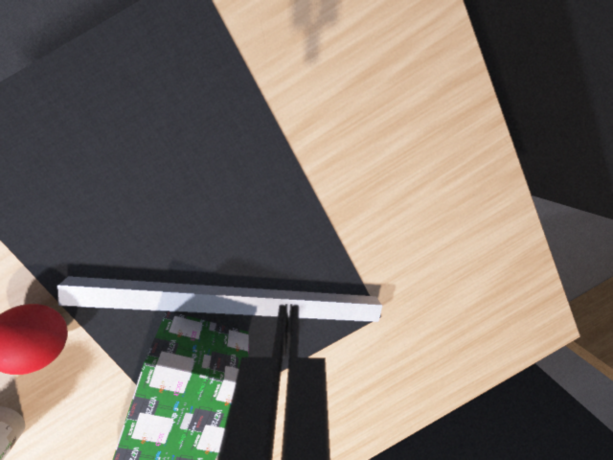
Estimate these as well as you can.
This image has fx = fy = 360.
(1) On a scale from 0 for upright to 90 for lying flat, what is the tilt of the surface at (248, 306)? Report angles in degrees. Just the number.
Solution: 90
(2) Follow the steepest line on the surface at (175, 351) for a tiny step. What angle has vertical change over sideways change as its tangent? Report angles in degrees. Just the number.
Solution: 90
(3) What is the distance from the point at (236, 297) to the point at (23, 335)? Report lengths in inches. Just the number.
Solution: 6
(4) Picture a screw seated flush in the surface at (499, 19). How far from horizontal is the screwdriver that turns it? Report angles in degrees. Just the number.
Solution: 0
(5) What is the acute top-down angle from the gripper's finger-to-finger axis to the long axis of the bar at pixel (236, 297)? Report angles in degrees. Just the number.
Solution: 9
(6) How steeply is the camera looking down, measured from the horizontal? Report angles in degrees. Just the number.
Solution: 70
